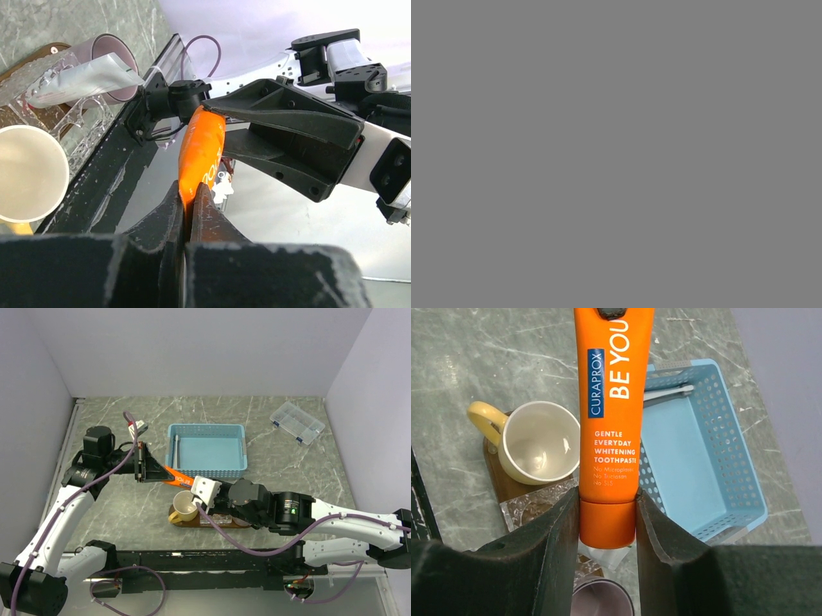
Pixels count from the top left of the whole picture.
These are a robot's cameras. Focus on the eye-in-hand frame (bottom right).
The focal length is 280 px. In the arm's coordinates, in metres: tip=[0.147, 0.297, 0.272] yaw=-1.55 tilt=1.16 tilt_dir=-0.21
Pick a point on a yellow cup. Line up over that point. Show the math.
Yellow cup: pixel (536, 443)
Where the gripper would land: (608, 494)
Offset right in the image ≈ 0.000 m
Offset up in the image ≈ 0.086 m
Image right, in the arm's axes = (cos(yaw), sin(yaw)) = (cos(-1.55), sin(-1.55)) = (0.021, -1.000)
Image up, in the arm's axes = (-sin(yaw), cos(yaw)) = (1.000, 0.021)
Move = offset right · image right + offset up · image up = 0.000 · (0.021, -1.000) + 0.086 · (1.000, 0.021) = (0.086, 0.002) m
Goal = tip + move = (0.147, 0.297) + (0.086, 0.002) = (0.233, 0.299) m
Distance to move = √(0.086² + 0.002²) = 0.086 m
Lined up already (within 0.02 m)? 0.086 ≥ 0.02, so no
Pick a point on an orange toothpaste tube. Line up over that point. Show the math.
Orange toothpaste tube: pixel (611, 401)
Where the gripper would land: (608, 494)
Offset right in the image ≈ -0.011 m
Offset up in the image ≈ 0.039 m
Image right, in the arm's axes = (cos(yaw), sin(yaw)) = (cos(-1.55), sin(-1.55)) = (0.021, -1.000)
Image up, in the arm's axes = (-sin(yaw), cos(yaw)) = (1.000, 0.021)
Move = offset right · image right + offset up · image up = -0.011 · (0.021, -1.000) + 0.039 · (1.000, 0.021) = (0.039, 0.012) m
Goal = tip + move = (0.147, 0.297) + (0.039, 0.012) = (0.186, 0.309) m
Distance to move = √(0.039² + 0.012²) = 0.041 m
Lined up already (within 0.02 m)? 0.041 ≥ 0.02, so no
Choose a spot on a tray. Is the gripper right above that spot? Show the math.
Tray: pixel (502, 485)
Where the gripper would land: (608, 494)
Offset right in the image ≈ -0.037 m
Offset up in the image ≈ 0.032 m
Image right, in the arm's axes = (cos(yaw), sin(yaw)) = (cos(-1.55), sin(-1.55)) = (0.021, -1.000)
Image up, in the arm's axes = (-sin(yaw), cos(yaw)) = (1.000, 0.021)
Move = offset right · image right + offset up · image up = -0.037 · (0.021, -1.000) + 0.032 · (1.000, 0.021) = (0.031, 0.038) m
Goal = tip + move = (0.147, 0.297) + (0.031, 0.038) = (0.178, 0.335) m
Distance to move = √(0.031² + 0.038²) = 0.049 m
Lined up (within 0.02 m)? 0.049 ≥ 0.02, so no
